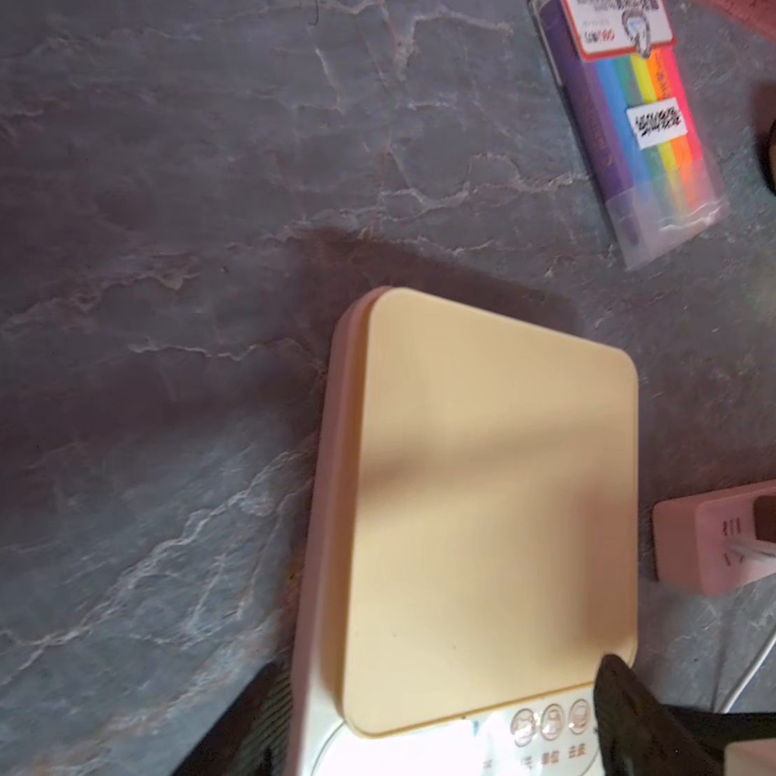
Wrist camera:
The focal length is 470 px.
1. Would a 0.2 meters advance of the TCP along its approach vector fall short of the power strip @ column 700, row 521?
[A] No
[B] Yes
[A] No
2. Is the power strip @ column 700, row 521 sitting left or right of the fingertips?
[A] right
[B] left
[A] right
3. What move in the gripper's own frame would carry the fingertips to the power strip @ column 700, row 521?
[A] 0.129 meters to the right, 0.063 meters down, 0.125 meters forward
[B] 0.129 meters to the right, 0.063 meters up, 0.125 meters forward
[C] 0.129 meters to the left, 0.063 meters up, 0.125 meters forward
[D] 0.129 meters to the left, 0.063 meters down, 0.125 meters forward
[A] 0.129 meters to the right, 0.063 meters down, 0.125 meters forward
